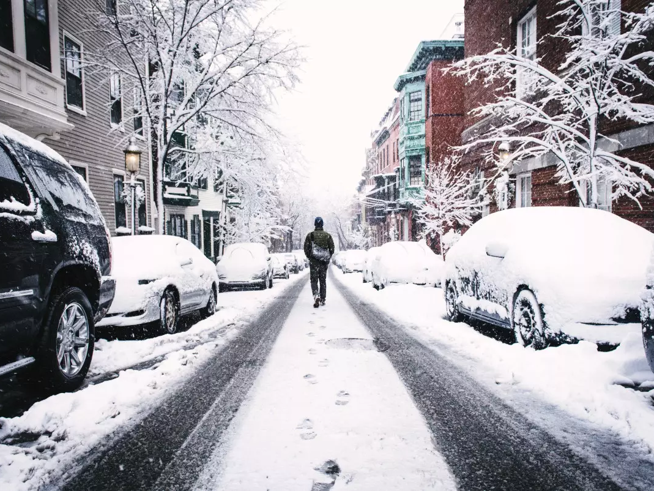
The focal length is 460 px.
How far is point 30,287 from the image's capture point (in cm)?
349

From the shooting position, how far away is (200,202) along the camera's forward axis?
1114 inches

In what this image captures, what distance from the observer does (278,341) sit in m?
6.30

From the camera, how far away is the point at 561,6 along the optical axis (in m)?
12.5

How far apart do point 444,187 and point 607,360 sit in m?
18.1

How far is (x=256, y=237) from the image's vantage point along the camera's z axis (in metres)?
31.1

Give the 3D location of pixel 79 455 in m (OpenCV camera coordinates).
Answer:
(-1.53, 1.30, 2.81)

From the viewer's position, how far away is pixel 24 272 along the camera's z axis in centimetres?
342

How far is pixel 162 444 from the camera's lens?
9.81ft

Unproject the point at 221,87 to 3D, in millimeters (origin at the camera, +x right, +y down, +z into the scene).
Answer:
(-3280, -4879, 14086)

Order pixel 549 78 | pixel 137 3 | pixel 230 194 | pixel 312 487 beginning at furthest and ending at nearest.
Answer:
1. pixel 230 194
2. pixel 137 3
3. pixel 549 78
4. pixel 312 487

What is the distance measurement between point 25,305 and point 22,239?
50cm

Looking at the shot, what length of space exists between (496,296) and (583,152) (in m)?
4.86

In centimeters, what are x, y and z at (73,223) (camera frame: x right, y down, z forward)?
(-239, -21, 429)

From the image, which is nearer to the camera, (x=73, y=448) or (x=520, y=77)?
(x=73, y=448)

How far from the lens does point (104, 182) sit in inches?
605

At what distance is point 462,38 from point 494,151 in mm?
16382

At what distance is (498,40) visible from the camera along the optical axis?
54.1 ft

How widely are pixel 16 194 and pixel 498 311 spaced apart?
5435 millimetres

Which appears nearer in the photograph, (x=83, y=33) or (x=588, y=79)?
(x=588, y=79)

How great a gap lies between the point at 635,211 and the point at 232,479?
35.5 ft

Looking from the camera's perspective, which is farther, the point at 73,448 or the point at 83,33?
the point at 83,33

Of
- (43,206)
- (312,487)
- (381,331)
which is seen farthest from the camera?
(381,331)
